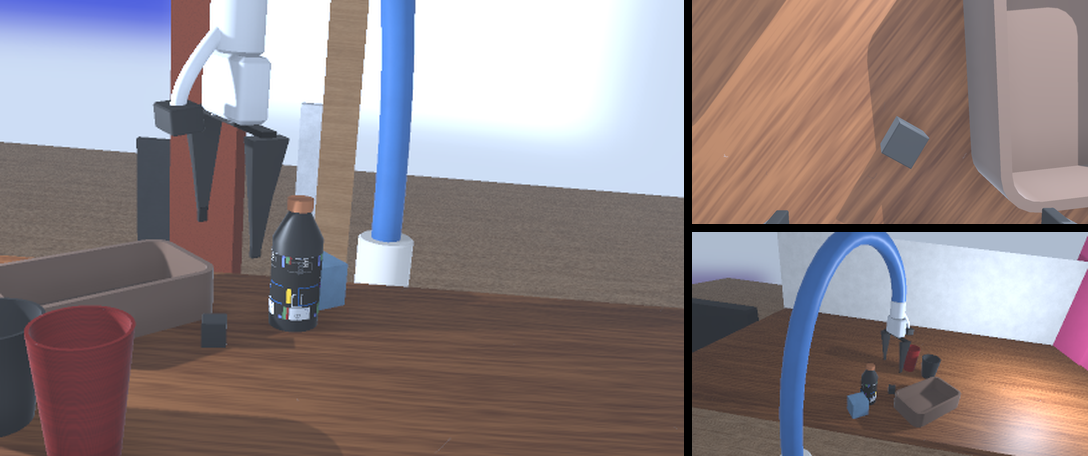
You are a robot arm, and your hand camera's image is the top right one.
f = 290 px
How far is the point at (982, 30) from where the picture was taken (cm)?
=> 19.7
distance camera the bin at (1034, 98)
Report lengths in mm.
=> 240
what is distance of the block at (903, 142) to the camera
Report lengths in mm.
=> 212
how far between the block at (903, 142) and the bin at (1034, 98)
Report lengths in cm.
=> 11.6
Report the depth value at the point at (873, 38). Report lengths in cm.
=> 22.9
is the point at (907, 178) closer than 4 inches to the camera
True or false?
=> False
